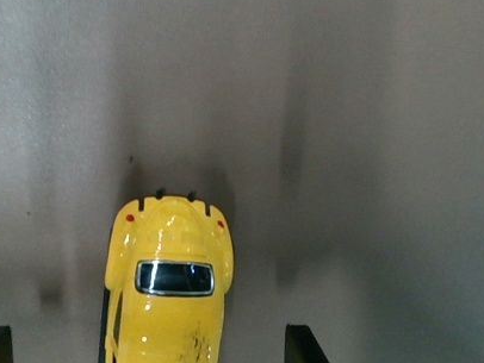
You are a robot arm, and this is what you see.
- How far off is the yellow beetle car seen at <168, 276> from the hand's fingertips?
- 0.030 m
